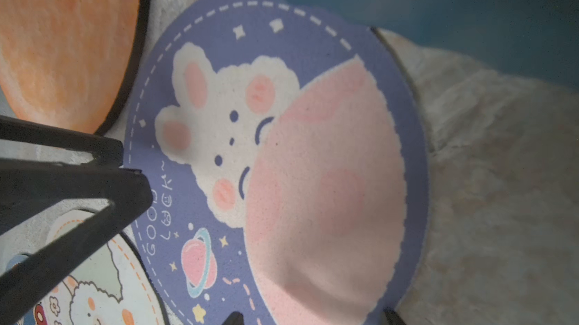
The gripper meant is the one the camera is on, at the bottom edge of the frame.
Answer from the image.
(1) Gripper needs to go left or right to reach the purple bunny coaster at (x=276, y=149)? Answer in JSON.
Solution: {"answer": "left"}
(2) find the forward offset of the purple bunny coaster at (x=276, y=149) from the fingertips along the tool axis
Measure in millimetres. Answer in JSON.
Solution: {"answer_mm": 43}
